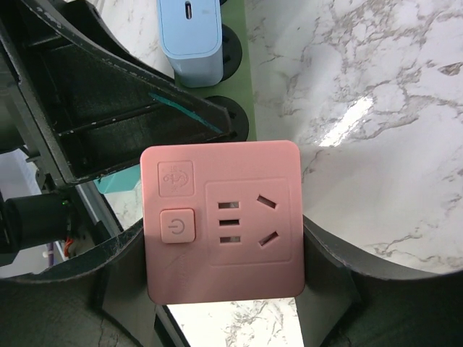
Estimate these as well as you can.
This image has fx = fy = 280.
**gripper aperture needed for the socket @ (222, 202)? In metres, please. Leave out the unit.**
0.058

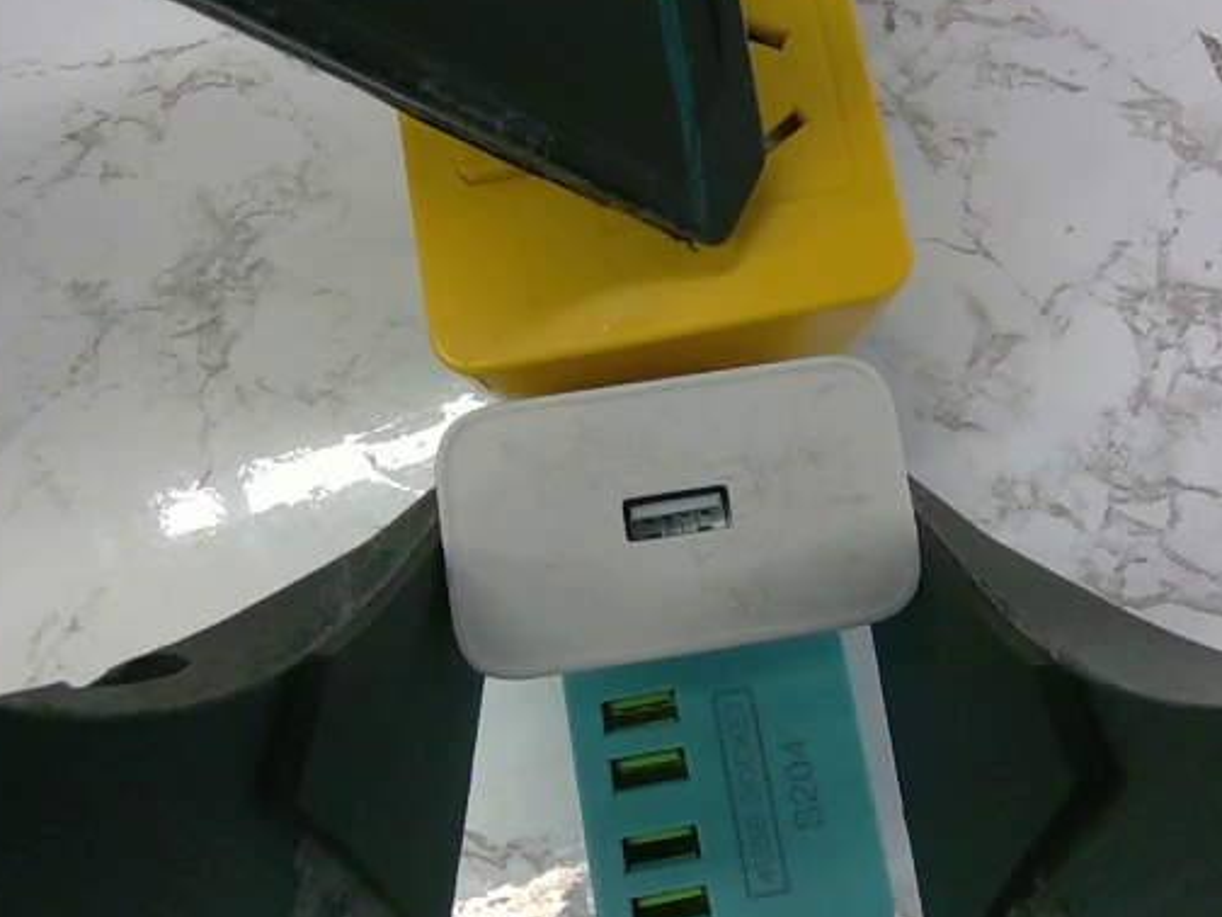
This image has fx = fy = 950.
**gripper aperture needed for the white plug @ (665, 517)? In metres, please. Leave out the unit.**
0.031

